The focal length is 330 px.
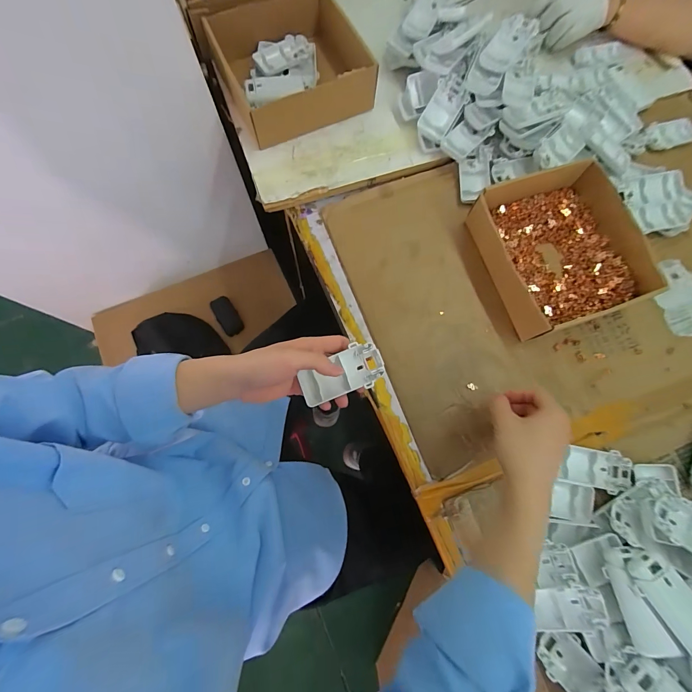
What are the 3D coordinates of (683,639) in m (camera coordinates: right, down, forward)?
(0.327, 0.284, 0.323)

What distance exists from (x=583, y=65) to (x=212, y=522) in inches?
36.16

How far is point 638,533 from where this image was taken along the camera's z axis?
1.226 feet

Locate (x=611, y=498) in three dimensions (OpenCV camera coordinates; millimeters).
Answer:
(325, 186, 408)

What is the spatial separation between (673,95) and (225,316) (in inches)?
39.75

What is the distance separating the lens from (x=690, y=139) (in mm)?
552

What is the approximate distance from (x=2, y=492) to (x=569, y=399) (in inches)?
22.90

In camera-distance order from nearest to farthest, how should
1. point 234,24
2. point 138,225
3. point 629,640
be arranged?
point 629,640, point 234,24, point 138,225

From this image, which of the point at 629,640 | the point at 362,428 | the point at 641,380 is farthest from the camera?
the point at 362,428

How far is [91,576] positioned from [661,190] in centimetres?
81.3

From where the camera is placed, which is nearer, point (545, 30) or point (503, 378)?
point (503, 378)

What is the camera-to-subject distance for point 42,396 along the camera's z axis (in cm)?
31.6

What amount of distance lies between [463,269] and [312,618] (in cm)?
111.1

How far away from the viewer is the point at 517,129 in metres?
0.484

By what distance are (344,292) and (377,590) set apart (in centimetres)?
99.5

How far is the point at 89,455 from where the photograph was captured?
31.1 centimetres

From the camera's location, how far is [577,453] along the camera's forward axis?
0.421 meters

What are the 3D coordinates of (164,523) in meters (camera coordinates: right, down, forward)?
(-0.193, 0.190, 0.356)

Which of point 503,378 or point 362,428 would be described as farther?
point 362,428

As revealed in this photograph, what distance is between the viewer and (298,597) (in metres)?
0.485

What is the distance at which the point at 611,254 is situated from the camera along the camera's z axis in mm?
469

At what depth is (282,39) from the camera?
0.540 m

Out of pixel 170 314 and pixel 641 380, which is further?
pixel 170 314
